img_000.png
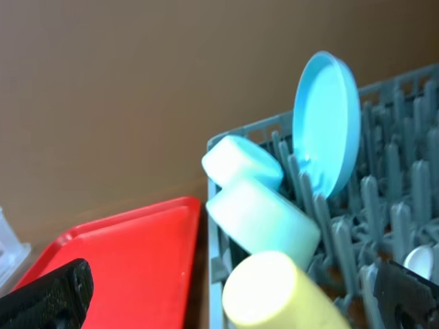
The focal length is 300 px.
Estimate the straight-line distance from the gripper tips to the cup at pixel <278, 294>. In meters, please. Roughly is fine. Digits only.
0.11
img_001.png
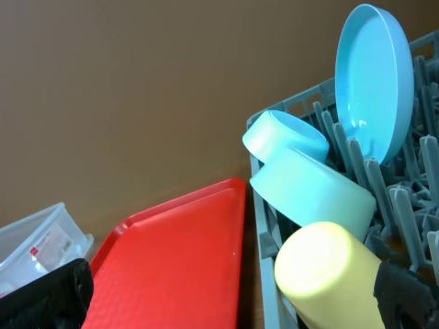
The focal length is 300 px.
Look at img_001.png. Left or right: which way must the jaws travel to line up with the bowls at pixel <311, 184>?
right
